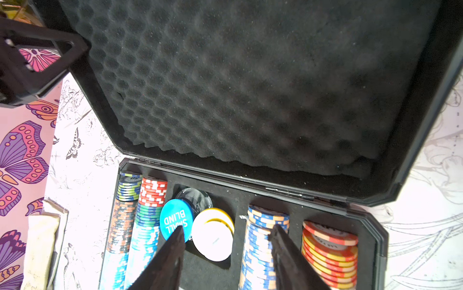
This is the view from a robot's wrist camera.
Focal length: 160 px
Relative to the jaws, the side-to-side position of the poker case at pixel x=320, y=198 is 8.2 cm to the right.
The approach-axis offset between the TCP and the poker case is 4.7 cm.
